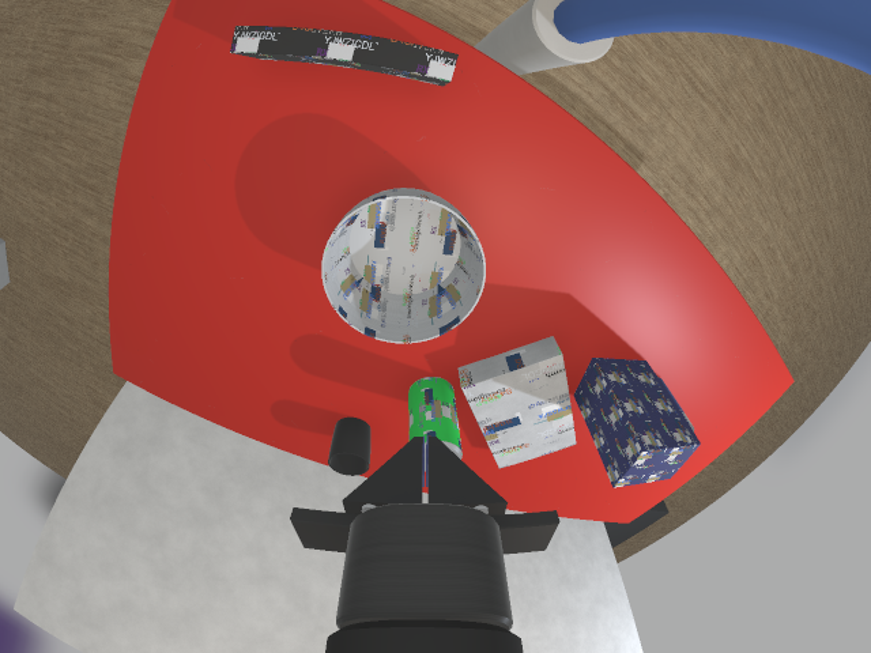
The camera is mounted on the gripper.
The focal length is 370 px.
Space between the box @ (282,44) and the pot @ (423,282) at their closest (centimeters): 10.0 centimetres
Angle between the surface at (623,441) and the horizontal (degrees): 90°
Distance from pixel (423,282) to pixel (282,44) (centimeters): 29.1 centimetres
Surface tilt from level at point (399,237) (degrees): 0°
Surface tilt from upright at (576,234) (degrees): 90°
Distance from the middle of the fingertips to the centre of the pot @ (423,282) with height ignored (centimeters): 2.4 centimetres
